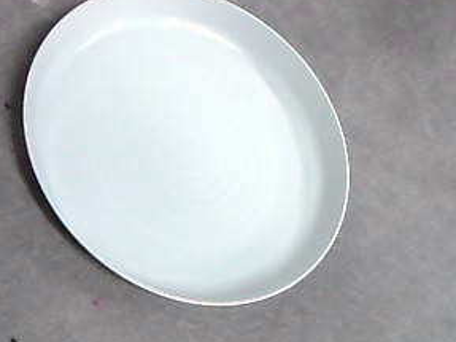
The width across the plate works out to 18.7 cm.
